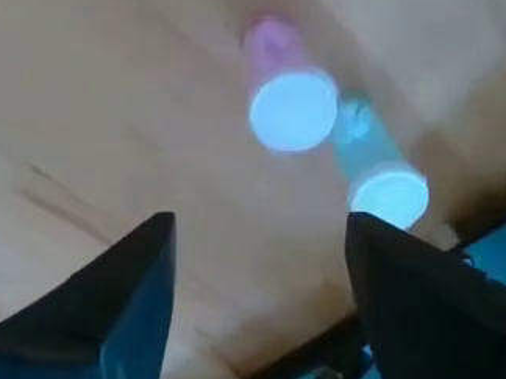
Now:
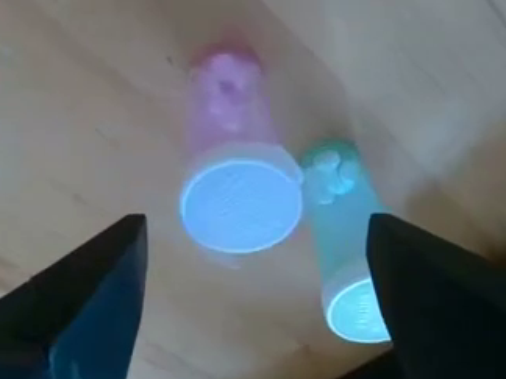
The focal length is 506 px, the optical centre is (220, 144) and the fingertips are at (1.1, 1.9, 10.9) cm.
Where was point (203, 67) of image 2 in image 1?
[253, 29]
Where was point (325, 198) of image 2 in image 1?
[346, 139]
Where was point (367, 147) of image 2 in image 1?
[379, 97]
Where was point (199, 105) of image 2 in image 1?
[250, 59]
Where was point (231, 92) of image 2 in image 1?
[275, 50]
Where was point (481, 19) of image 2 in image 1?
out of view
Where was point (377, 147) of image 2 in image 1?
[387, 97]
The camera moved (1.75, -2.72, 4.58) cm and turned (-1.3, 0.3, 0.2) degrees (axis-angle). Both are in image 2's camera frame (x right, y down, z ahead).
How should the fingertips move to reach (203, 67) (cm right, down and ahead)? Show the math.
In image 1: (253, 29)
Lens distortion: small
Corrected for the turn = (253, 29) rotated by (1.3, -0.3, -0.2) degrees = (250, 17)
Parallax in y = 17 - 67 = -50 px
Pixels from centre = 17 - 144 = -127 px
Depth = (focal length · move down - pixels from centre · move ahead) / parallax = (506 · (-2.72) - (-127) · 4.58) / (-50) = (-1376.32 - (-581.66)) / (-50) = -794.66 / (-50) = 15.9 cm
Right of the camera = (x - centre x) · depth / focal length = (203 - 220) · 15.9 / 506 = -0.5 cm
Down from the camera = (y - centre y) · depth / focal length = (67 - 144) · 15.9 / 506 = -2.4 cm
From the fingertips = (right, down, depth) - fingertips = (-0.5, -2.4, 15.9) - (1.1, 1.9, 10.9) = (-1.6, -4.3, 5.0) cm
Between the fingers? no
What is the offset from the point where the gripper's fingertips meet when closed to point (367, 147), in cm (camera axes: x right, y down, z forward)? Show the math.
In image 1: (379, 97)
Lens distortion: small
Corrected for the turn = (379, 97) rotated by (1.3, -0.3, -0.2) degrees = (376, 85)
Parallax in y = 85 - 147 = -62 px
Pixels from centre = 85 - 144 = -59 px
Depth = (focal length · move down - pixels from centre · move ahead) / parallax = (506 · (-2.72) - (-59) · 4.58) / (-62) = (-1376.32 - (-270.22)) / (-62) = -1106.1 / (-62) = 17.8 cm
Right of the camera = (x - centre x) · depth / focal length = (367 - 220) · 17.8 / 506 = 5.2 cm
Down from the camera = (y - centre y) · depth / focal length = (147 - 144) · 17.8 / 506 = 0.1 cm
From the fingertips = (right, down, depth) - fingertips = (5.2, 0.1, 17.8) - (1.1, 1.9, 10.9) = (4.1, -1.8, 6.9) cm
Between the fingers? no
